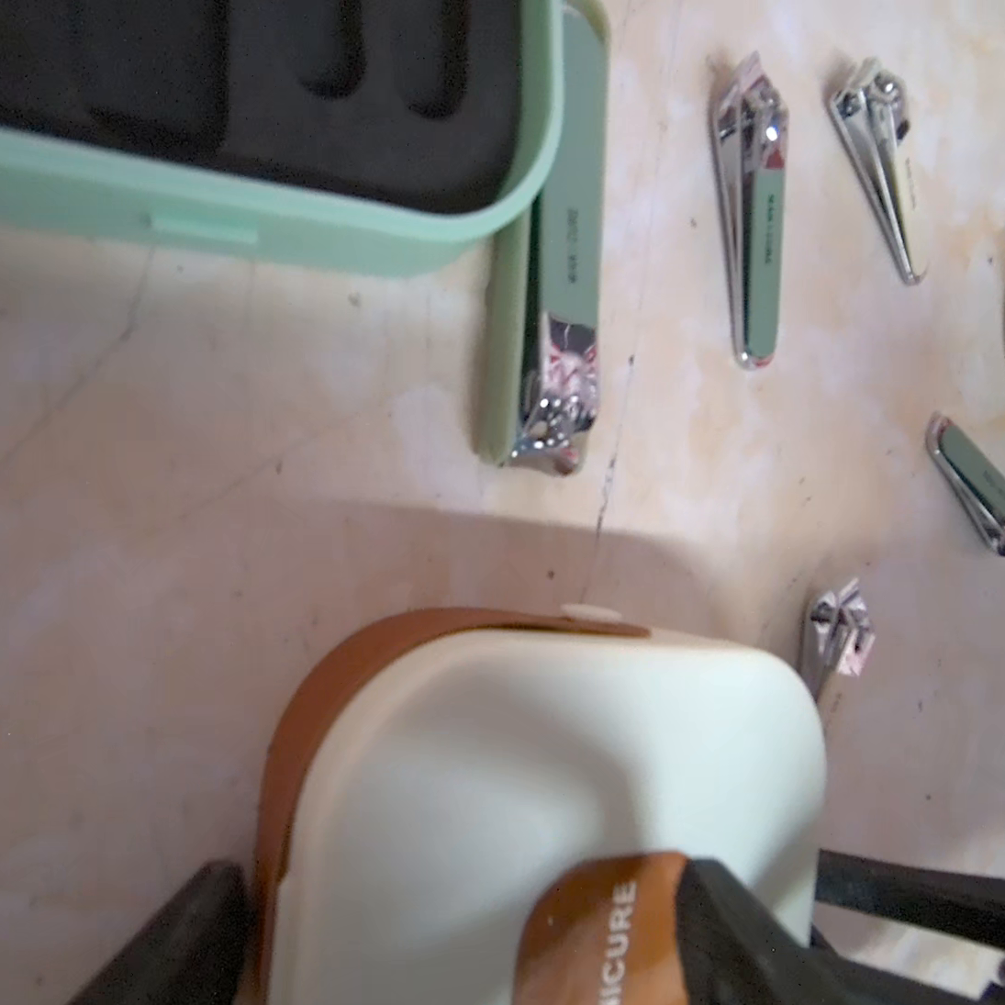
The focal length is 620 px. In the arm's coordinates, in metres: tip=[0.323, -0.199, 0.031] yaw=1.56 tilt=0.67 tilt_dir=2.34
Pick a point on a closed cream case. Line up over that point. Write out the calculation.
Closed cream case: pixel (523, 764)
Where the gripper would land: (454, 893)
Error right in the picture: about 0.006 m
Error up in the picture: about 0.021 m
Picture right, in the arm's axes = (cos(yaw), sin(yaw)) = (cos(1.56), sin(1.56)) = (0.011, 1.000)
Picture up, in the arm's axes = (-sin(yaw), cos(yaw)) = (-1.000, 0.011)
Move = error right * picture right + error up * picture up = 0.006 * (0.011, 1.000) + 0.021 * (-1.000, 0.011) = (-0.021, 0.006) m
New position = tip + move = (0.323, -0.199) + (-0.021, 0.006) = (0.302, -0.193) m
Distance to move = sqrt((-0.021)^2 + 0.006^2) = 0.022 m
Lined up already (within 0.02 m)? 0.022 >= 0.02, so no
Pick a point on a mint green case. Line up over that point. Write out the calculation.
Mint green case: pixel (46, 183)
Where the gripper would land: (454, 893)
Error right in the picture: about -0.052 m
Error up in the picture: about 0.089 m
Picture right, in the arm's axes = (cos(yaw), sin(yaw)) = (cos(1.56), sin(1.56)) = (0.011, 1.000)
Picture up, in the arm's axes = (-sin(yaw), cos(yaw)) = (-1.000, 0.011)
Move = error right * picture right + error up * picture up = -0.052 * (0.011, 1.000) + 0.089 * (-1.000, 0.011) = (-0.090, -0.051) m
New position = tip + move = (0.323, -0.199) + (-0.090, -0.051) = (0.233, -0.250) m
Distance to move = sqrt((-0.090)^2 + (-0.051)^2) = 0.103 m
Lined up already (within 0.02 m)? 0.103 >= 0.02, so no
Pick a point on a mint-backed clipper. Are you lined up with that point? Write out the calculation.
Mint-backed clipper: pixel (560, 315)
Where the gripper would land: (454, 893)
Error right in the picture: about 0.023 m
Error up in the picture: about 0.087 m
Picture right, in the arm's axes = (cos(yaw), sin(yaw)) = (cos(1.56), sin(1.56)) = (0.011, 1.000)
Picture up, in the arm's axes = (-sin(yaw), cos(yaw)) = (-1.000, 0.011)
Move = error right * picture right + error up * picture up = 0.023 * (0.011, 1.000) + 0.087 * (-1.000, 0.011) = (-0.087, 0.024) m
New position = tip + move = (0.323, -0.199) + (-0.087, 0.024) = (0.236, -0.175) m
Distance to move = sqrt((-0.087)^2 + 0.024^2) = 0.090 m
Lined up (within 0.02 m)? 0.090 >= 0.02, so no
